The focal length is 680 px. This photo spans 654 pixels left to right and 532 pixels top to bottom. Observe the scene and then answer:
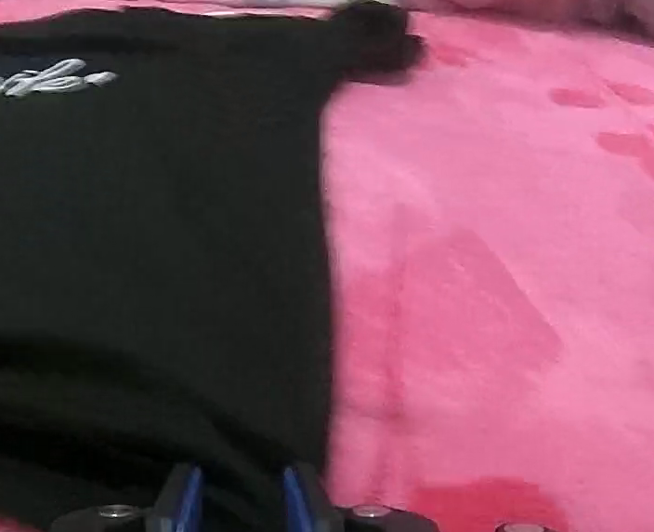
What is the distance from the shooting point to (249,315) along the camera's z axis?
0.667 feet

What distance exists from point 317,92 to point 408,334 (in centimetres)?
22.5

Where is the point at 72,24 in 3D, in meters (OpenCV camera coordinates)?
(-0.198, -0.198, 0.511)

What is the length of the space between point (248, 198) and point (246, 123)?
0.279ft

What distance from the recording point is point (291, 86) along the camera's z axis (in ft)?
1.303

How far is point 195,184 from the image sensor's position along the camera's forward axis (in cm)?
28.4

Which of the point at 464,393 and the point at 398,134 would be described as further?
the point at 398,134

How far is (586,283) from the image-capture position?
0.242 metres

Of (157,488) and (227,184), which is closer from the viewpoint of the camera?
(157,488)

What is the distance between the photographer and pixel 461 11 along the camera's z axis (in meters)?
0.621

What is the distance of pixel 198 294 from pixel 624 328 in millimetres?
140

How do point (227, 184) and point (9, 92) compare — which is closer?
point (227, 184)

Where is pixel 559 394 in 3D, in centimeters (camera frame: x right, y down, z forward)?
(6.6, 3.5, 18.8)

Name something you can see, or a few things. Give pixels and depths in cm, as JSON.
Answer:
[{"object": "T-shirt", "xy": [42, 230], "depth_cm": 25.1}]

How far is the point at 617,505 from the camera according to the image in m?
0.157

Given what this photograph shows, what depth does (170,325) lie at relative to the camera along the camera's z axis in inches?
7.75

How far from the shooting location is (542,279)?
9.52 inches

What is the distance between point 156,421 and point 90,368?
2.9 centimetres
